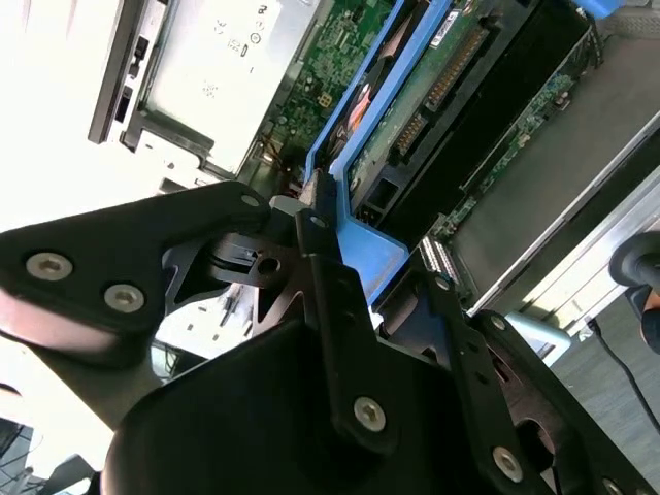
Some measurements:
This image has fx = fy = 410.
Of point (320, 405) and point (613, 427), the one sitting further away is point (613, 427).
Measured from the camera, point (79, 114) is 11.0in away.
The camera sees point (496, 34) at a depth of 4.4in.
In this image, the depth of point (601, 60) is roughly 14.7in.
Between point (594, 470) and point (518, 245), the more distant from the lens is point (518, 245).
